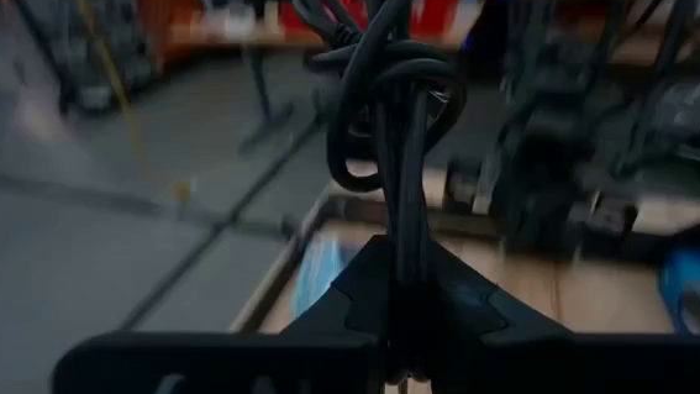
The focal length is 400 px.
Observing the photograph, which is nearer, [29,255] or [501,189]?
[501,189]

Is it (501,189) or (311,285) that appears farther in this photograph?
(311,285)

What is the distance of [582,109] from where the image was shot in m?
0.408

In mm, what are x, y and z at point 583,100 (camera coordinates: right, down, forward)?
(252, -104, 414)

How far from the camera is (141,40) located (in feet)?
13.261

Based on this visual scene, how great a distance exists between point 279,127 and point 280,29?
936 millimetres

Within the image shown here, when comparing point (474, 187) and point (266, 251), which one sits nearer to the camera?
point (474, 187)

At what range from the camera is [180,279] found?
1953mm

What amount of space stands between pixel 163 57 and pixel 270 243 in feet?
10.502

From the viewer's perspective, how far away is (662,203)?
0.674m

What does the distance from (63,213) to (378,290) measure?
3.006 metres

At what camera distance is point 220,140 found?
3.111 metres

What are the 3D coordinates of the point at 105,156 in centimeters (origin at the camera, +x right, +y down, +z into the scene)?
(-183.7, -30.8, 308.4)

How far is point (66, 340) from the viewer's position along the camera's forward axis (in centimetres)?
173.1

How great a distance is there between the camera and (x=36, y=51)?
3547 mm

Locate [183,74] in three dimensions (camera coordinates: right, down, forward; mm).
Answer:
(-1854, -1365, 4519)

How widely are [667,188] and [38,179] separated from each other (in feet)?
12.832

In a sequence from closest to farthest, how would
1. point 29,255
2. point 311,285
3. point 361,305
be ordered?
point 361,305 < point 311,285 < point 29,255

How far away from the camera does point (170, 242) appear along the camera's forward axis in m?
2.188

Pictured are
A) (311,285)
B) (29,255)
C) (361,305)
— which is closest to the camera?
(361,305)

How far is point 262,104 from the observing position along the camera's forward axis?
3.073 metres
